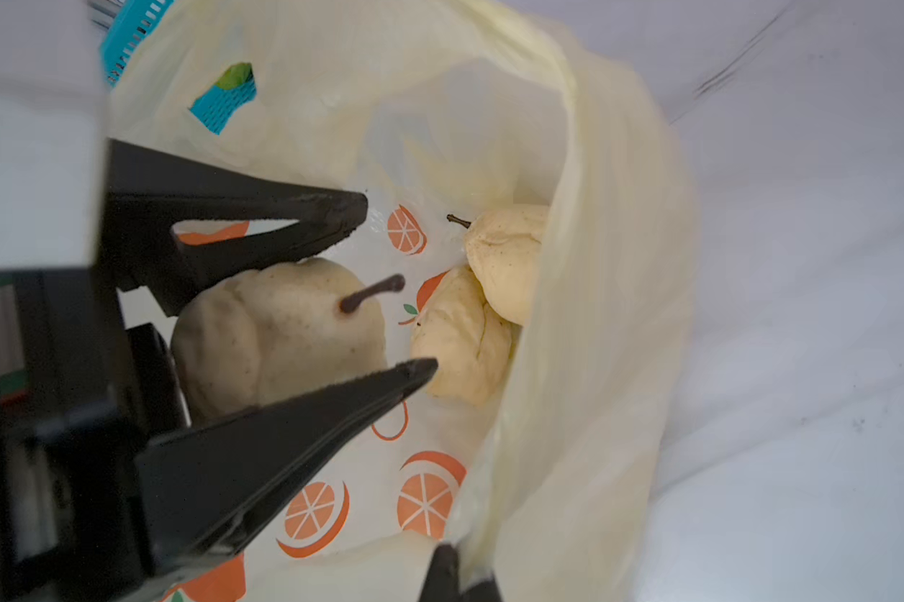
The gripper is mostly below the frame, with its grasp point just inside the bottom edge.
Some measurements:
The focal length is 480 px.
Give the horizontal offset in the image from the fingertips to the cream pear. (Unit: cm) Estimate: 5.6 centimeters to the left.
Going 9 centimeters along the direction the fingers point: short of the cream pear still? no
